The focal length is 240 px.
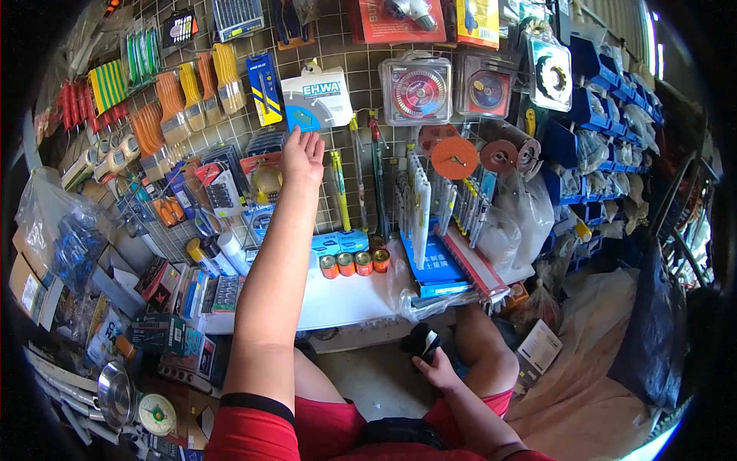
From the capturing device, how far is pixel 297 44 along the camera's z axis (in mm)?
367

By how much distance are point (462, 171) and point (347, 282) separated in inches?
19.49

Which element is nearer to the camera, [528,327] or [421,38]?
[421,38]

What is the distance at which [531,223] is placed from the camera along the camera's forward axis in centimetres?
59.0

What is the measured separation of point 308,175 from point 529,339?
2.561ft

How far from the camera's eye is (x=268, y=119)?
453 mm

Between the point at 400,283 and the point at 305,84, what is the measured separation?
0.596 m

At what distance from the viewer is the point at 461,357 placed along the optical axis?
644 millimetres

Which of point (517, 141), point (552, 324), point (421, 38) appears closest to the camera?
point (421, 38)

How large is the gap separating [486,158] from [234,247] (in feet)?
2.518

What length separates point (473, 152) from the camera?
1.510 ft

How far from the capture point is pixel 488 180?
621mm

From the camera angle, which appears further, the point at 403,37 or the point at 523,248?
the point at 523,248

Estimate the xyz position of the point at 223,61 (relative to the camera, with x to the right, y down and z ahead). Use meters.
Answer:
(-0.298, -0.356, 0.320)

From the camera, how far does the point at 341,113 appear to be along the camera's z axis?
476mm

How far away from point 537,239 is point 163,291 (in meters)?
1.279

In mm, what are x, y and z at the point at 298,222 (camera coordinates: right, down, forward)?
(-100, -18, 335)

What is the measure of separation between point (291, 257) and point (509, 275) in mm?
746

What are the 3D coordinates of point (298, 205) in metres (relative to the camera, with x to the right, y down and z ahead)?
(-0.102, -0.043, 0.340)

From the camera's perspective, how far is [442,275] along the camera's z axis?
2.258 ft

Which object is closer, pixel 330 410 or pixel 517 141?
pixel 330 410

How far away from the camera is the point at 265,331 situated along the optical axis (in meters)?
0.272

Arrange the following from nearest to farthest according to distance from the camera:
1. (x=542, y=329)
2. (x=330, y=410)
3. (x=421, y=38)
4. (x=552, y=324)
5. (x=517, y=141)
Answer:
(x=421, y=38), (x=330, y=410), (x=517, y=141), (x=542, y=329), (x=552, y=324)
